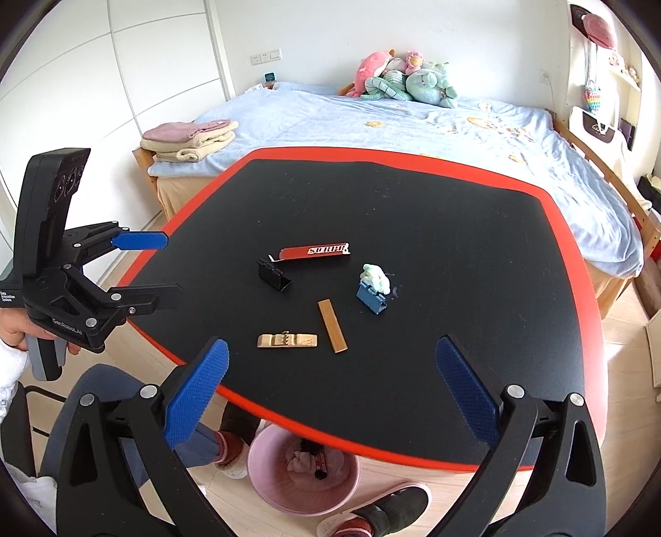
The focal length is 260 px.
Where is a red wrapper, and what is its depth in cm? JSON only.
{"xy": [316, 251], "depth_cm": 30.0}
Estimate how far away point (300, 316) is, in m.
0.26
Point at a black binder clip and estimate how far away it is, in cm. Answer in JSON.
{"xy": [274, 276], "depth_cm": 27.8}
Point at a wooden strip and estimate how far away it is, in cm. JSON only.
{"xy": [331, 325], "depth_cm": 24.2}
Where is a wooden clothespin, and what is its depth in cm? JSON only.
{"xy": [287, 341], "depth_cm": 23.2}
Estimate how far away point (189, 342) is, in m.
0.25
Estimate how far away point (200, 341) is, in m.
0.25
